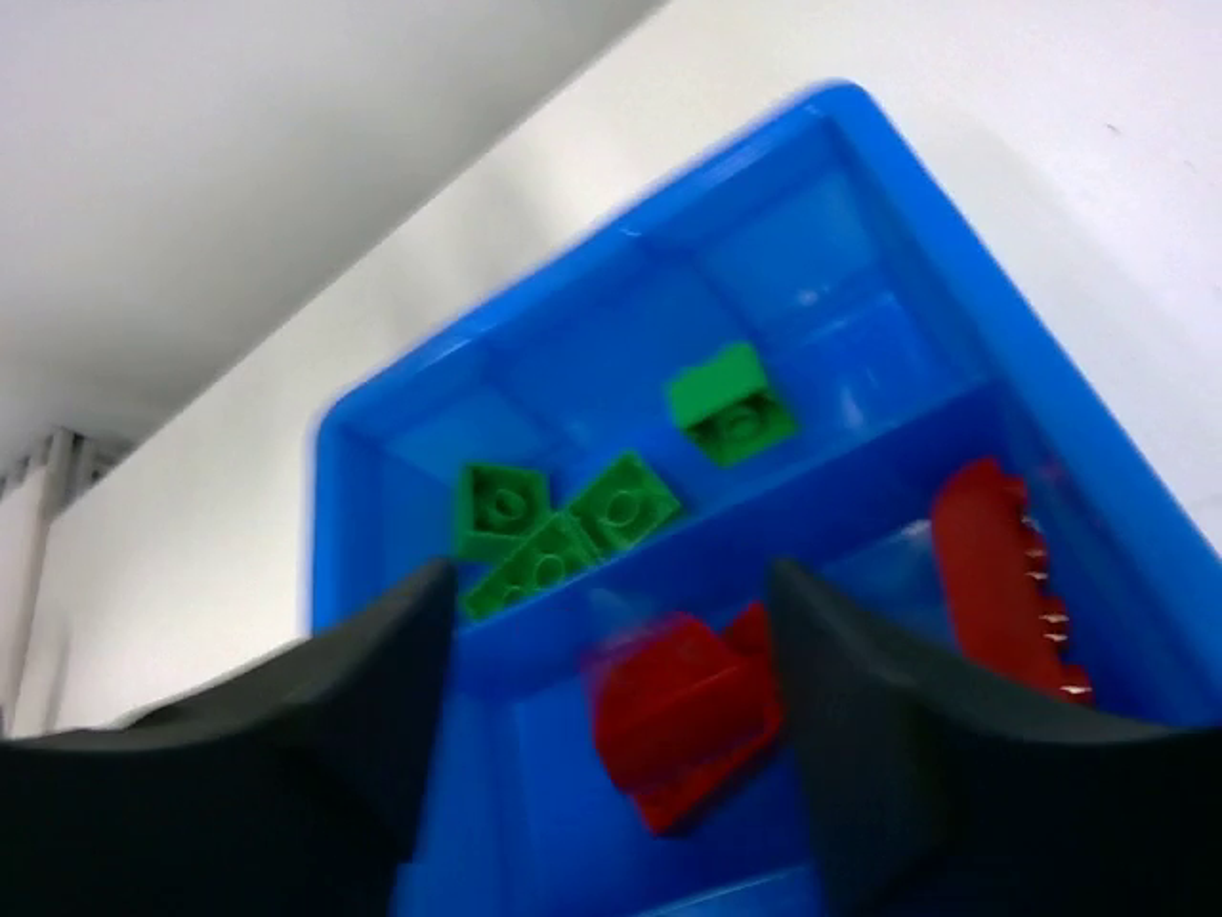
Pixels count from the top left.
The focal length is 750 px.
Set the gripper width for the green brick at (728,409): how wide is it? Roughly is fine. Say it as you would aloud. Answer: three centimetres
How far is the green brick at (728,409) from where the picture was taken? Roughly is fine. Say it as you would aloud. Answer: twenty-four centimetres
